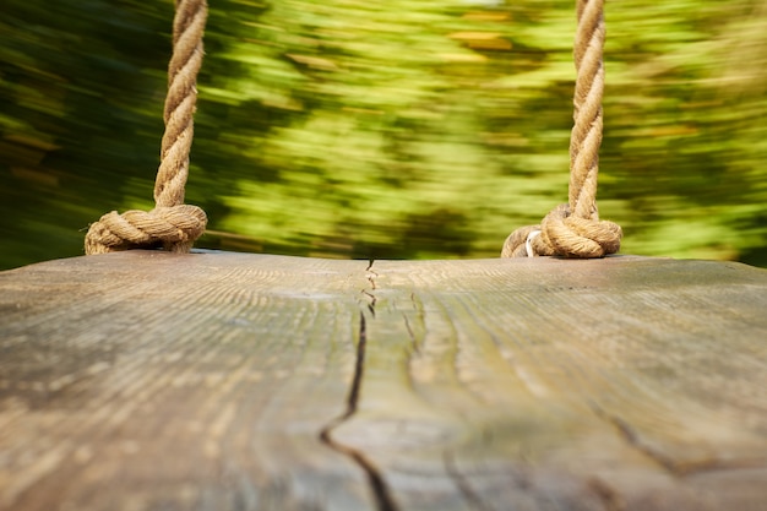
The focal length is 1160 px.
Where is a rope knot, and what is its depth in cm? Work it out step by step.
Pixel: (147, 229)
Edges: (86, 237), (206, 222)
Span in pixels = √((206 − 86)² + (237 − 222)²) = 121 px
Real span ≈ 8.5 cm
Depth = focal length × real span ÷ span in pixels = 1160 × 8.5 ÷ 121 = 81.5 cm
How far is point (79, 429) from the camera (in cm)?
37.6
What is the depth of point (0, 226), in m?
1.118
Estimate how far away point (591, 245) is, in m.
0.822
